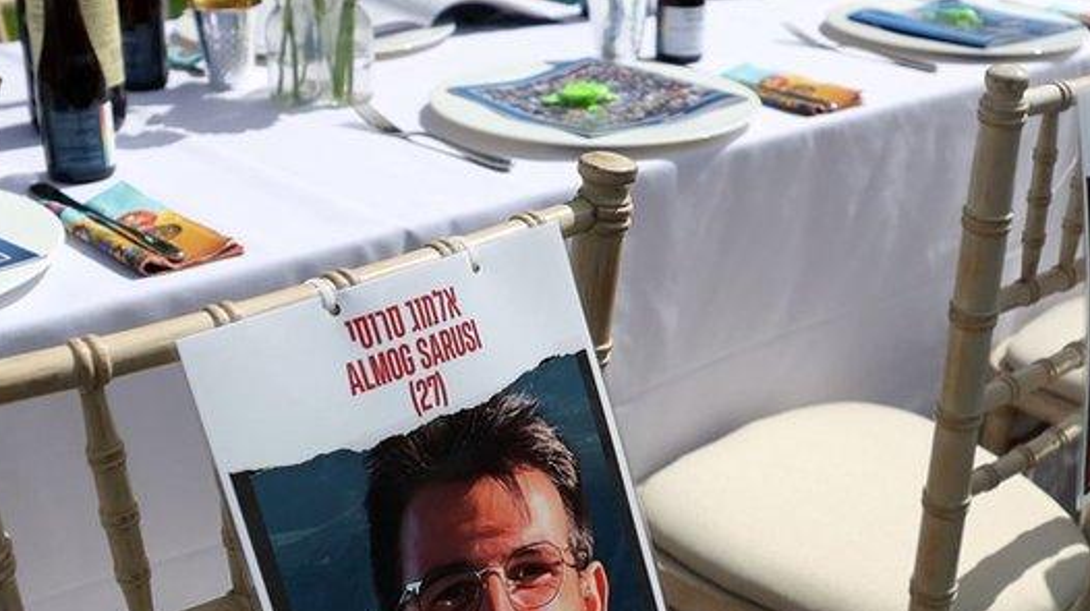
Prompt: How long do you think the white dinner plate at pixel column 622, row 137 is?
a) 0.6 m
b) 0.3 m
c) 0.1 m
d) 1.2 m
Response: b

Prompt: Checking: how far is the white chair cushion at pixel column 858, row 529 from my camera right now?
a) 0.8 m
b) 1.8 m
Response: b

